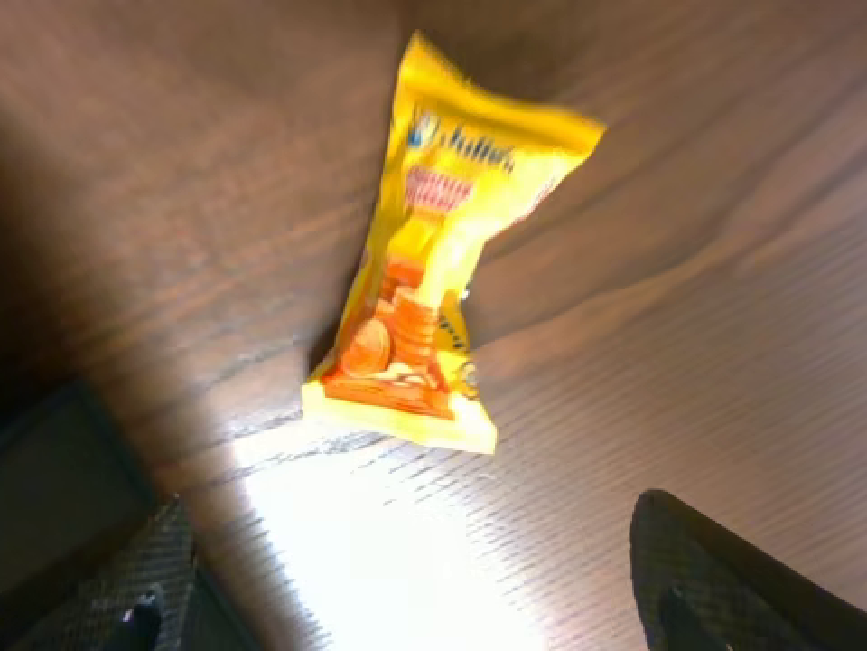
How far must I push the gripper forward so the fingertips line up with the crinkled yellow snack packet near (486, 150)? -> 9.8 centimeters
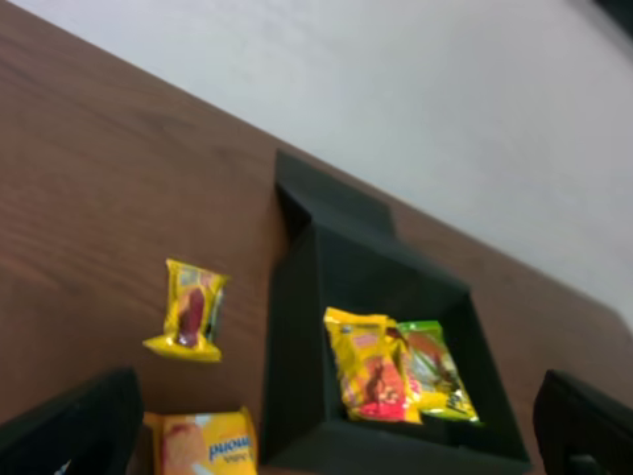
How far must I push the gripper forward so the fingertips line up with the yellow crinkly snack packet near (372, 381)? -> 19.2 centimeters
